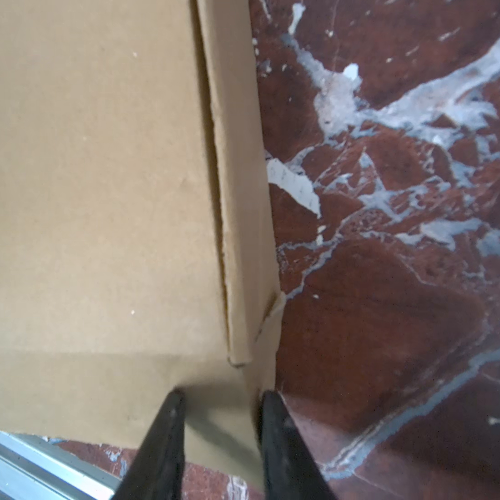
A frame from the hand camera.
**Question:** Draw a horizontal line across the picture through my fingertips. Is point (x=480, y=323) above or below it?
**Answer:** above

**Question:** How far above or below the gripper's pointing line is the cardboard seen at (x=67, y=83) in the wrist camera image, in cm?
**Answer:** 8.3cm up

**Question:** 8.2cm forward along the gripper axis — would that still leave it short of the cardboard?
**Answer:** no

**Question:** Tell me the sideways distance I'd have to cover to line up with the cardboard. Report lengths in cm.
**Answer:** 4.7cm left

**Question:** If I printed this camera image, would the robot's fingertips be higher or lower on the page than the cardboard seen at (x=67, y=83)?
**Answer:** lower

